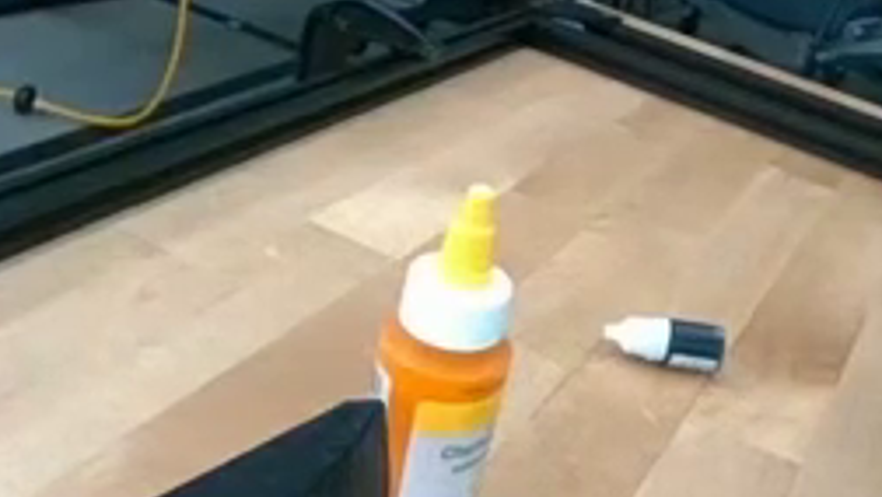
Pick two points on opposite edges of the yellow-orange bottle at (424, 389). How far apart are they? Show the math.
Actual size ≈ 3.2 cm
Endpoints: (381, 387), (503, 393)
Size in the image = √((503 − 381)² + (393 − 387)²) = 122 px
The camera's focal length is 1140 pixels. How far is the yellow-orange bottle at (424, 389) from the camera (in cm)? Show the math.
Distance = focal length × actual size / size in the image = 1140 × 3.2 / 122 = 29.9 cm
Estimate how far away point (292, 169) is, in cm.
54.4
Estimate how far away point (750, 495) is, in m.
0.417
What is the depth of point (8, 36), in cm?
263.2
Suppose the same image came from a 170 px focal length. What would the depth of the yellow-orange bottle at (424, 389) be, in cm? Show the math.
Distance = focal length × actual size / size in the image = 170 × 3.2 / 122 = 4.5 cm
